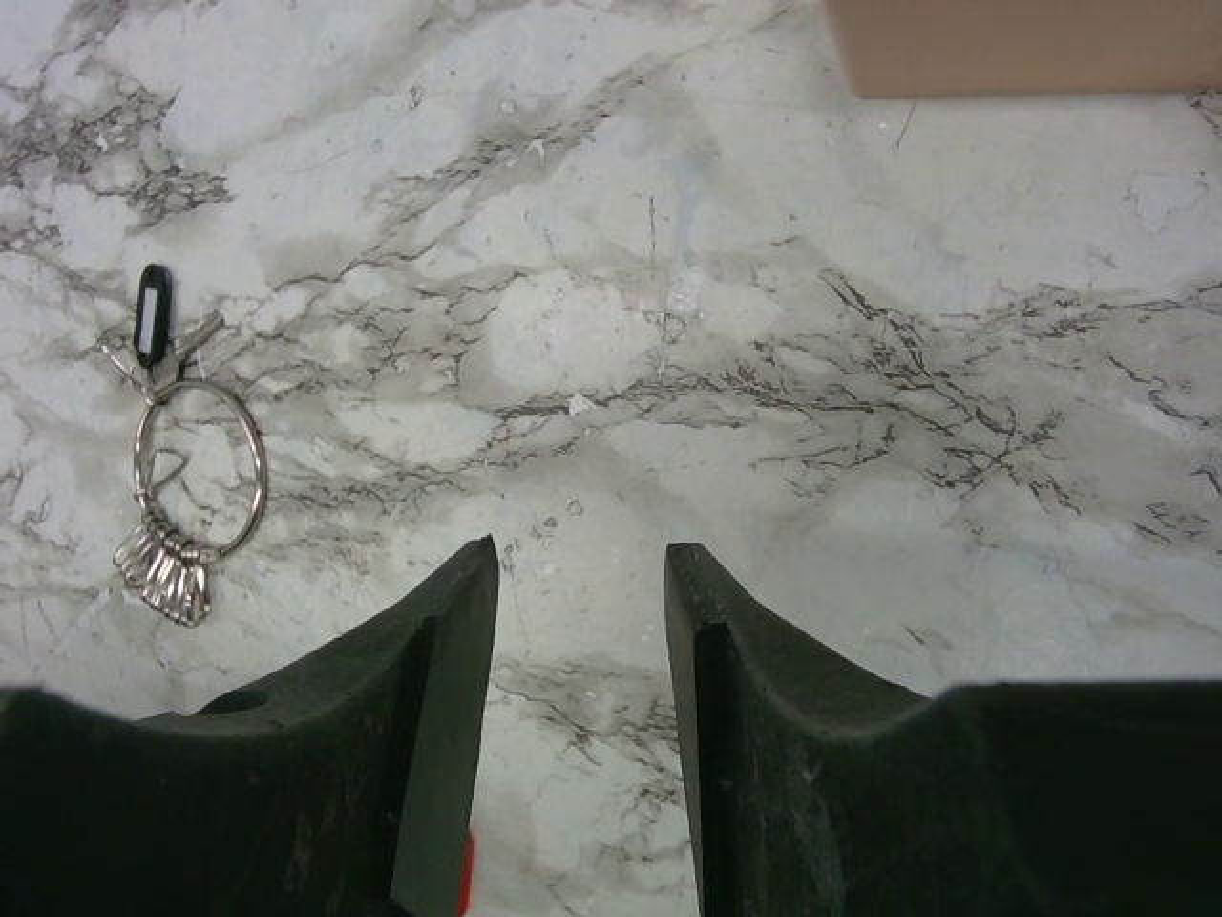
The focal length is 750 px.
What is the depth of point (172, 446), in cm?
35.4
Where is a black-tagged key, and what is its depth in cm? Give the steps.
Position in the image: (149, 339)
Edge pixels: (149, 367), (156, 266)
Size in pixels = sqrt((156 - 149)^2 + (367 - 266)^2) = 101 px
Real size ≈ 4.6 cm
Depth = focal length * real size / size in pixels = 750 * 4.6 / 101 = 34.2 cm
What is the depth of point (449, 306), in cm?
28.4
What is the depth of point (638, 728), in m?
0.270
